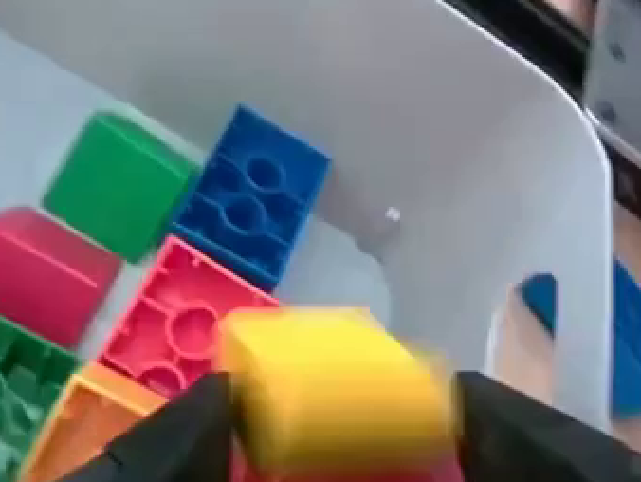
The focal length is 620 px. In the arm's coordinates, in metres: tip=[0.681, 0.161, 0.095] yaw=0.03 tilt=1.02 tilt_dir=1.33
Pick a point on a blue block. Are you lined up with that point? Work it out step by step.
Blue block: pixel (243, 213)
Where the gripper would land if lowered vertically: (341, 403)
Offset right in the picture ≈ -0.011 m
Offset up in the picture ≈ 0.065 m
Picture right, in the arm's axes = (cos(yaw), sin(yaw)) = (cos(0.03), sin(0.03)) = (1.000, 0.030)
Picture up, in the arm's axes = (-sin(yaw), cos(yaw)) = (-0.030, 1.000)
Move = offset right · picture right + offset up · picture up = -0.011 · (1.000, 0.030) + 0.065 · (-0.030, 1.000) = (-0.013, 0.065) m
Goal = tip + move = (0.681, 0.161) + (-0.013, 0.065) = (0.668, 0.226) m
Length of the move = √((-0.013)² + 0.065²) = 0.066 m
Lined up (within 0.02 m)? 0.066 ≥ 0.02, so no
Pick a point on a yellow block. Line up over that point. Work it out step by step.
Yellow block: pixel (347, 403)
Where the gripper would land if lowered vertically: (341, 403)
Offset right in the picture ≈ -0.006 m
Offset up in the picture ≈ -0.007 m
Picture right, in the arm's axes = (cos(yaw), sin(yaw)) = (cos(0.03), sin(0.03)) = (1.000, 0.030)
Picture up, in the arm's axes = (-sin(yaw), cos(yaw)) = (-0.030, 1.000)
Move = offset right · picture right + offset up · picture up = -0.006 · (1.000, 0.030) + (-0.007) · (-0.030, 1.000) = (-0.006, -0.007) m
Goal = tip + move = (0.681, 0.161) + (-0.006, -0.007) = (0.675, 0.154) m
Length of the move = √((-0.006)² + (-0.007)²) = 0.009 m
Lined up already (within 0.02 m)? 0.009 < 0.02, so yes
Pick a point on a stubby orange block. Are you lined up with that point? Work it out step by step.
Stubby orange block: pixel (103, 405)
Where the gripper would land if lowered vertically: (341, 403)
Offset right in the picture ≈ -0.039 m
Offset up in the picture ≈ 0.002 m
Picture right, in the arm's axes = (cos(yaw), sin(yaw)) = (cos(0.03), sin(0.03)) = (1.000, 0.030)
Picture up, in the arm's axes = (-sin(yaw), cos(yaw)) = (-0.030, 1.000)
Move = offset right · picture right + offset up · picture up = -0.039 · (1.000, 0.030) + 0.002 · (-0.030, 1.000) = (-0.039, 0.001) m
Goal = tip + move = (0.681, 0.161) + (-0.039, 0.001) = (0.642, 0.162) m
Length of the move = √((-0.039)² + 0.001²) = 0.039 m
Lined up (within 0.02 m)? 0.039 ≥ 0.02, so no
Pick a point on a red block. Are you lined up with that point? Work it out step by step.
Red block: pixel (36, 272)
Where the gripper would land if lowered vertically: (341, 403)
Offset right in the picture ≈ -0.057 m
Offset up in the picture ≈ 0.037 m
Picture right, in the arm's axes = (cos(yaw), sin(yaw)) = (cos(0.03), sin(0.03)) = (1.000, 0.030)
Picture up, in the arm's axes = (-sin(yaw), cos(yaw)) = (-0.030, 1.000)
Move = offset right · picture right + offset up · picture up = -0.057 · (1.000, 0.030) + 0.037 · (-0.030, 1.000) = (-0.058, 0.035) m
Goal = tip + move = (0.681, 0.161) + (-0.058, 0.035) = (0.623, 0.196) m
Length of the move = √((-0.058)² + 0.035²) = 0.068 m
Lined up (within 0.02 m)? 0.068 ≥ 0.02, so no
